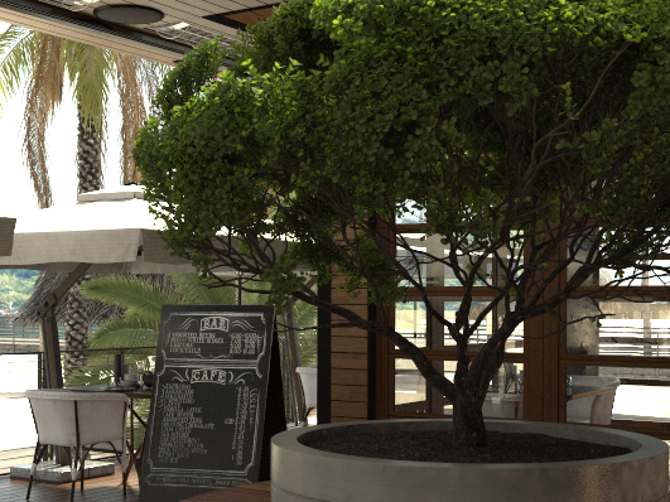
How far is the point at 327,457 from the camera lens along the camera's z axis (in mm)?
4051

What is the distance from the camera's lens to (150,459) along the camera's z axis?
6846mm

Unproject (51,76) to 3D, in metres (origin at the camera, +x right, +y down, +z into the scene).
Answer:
(-3.70, -2.27, 14.71)

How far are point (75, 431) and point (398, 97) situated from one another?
514cm

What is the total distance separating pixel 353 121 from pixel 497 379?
463cm

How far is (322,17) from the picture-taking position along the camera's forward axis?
357 cm

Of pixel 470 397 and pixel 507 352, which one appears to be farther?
pixel 507 352

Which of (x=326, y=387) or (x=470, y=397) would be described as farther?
(x=326, y=387)

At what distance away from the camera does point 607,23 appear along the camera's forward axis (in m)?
3.31

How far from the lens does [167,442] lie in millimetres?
6849

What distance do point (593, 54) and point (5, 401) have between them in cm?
3759

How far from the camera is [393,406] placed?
8.04m

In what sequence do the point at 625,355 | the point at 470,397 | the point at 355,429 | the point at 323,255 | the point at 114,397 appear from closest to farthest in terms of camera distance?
the point at 470,397 → the point at 355,429 → the point at 323,255 → the point at 625,355 → the point at 114,397

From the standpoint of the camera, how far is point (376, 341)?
812 cm

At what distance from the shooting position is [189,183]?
3656 mm

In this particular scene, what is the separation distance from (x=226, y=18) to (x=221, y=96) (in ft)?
9.32

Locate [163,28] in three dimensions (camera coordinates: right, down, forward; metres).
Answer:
(-0.97, -1.26, 6.42)

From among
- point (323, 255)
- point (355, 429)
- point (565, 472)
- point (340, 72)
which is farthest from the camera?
point (323, 255)

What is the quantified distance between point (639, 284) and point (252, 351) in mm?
2482

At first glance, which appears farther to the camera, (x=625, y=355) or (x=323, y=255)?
(x=625, y=355)

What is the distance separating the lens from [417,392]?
7.95 metres

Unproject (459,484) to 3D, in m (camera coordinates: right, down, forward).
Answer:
(0.43, 0.80, 3.81)

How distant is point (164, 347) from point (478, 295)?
219 cm
